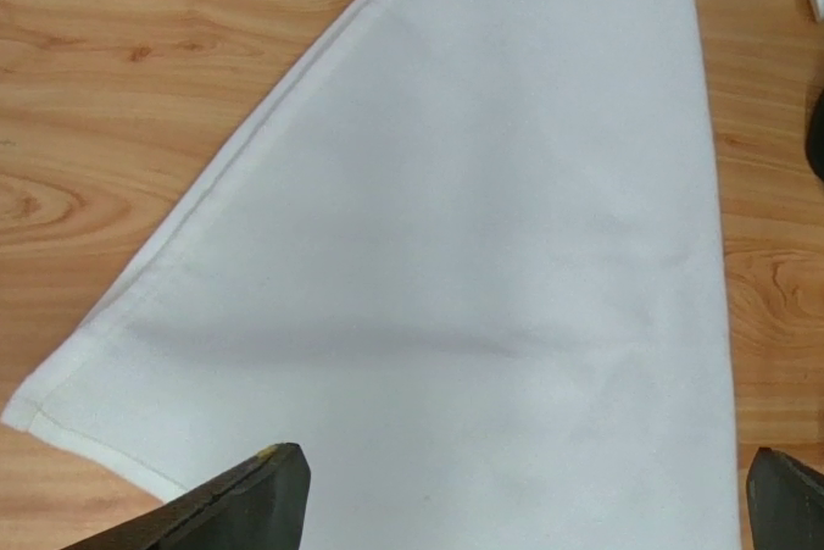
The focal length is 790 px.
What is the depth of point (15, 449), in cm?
31.2
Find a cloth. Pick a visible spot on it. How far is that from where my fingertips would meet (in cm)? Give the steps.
Where the fingertips would meet: at (526, 468), depth: about 14.9 cm
Cloth: at (418, 294), depth: about 37.4 cm
Ahead = object depth - fingertip depth = 37.4 - 14.9 = 22.5 cm
Right of the fingertips: about -5.2 cm
Down from the fingertips: about -5.3 cm
Total distance = sqrt(ahead^2 + right^2 + down^2) = sqrt(22.5^2 + (-5.2)^2 + (-5.3)^2) = 23.7 cm
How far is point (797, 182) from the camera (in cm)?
46.4
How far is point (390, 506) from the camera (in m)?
0.369
